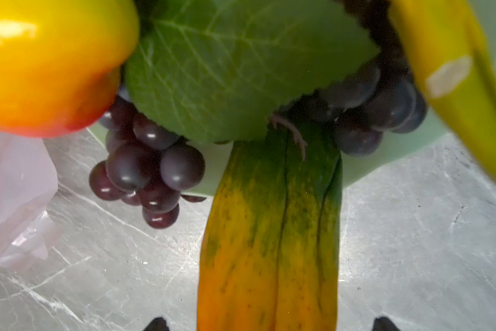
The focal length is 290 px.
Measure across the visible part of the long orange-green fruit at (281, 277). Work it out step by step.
Physical size ≈ 4.3 cm
Edges: (199, 274), (337, 280)
Size in pixels = sqrt((337 - 199)^2 + (280 - 274)^2) = 138 px
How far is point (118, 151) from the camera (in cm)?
11.7
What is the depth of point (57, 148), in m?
0.213
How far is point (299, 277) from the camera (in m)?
0.085
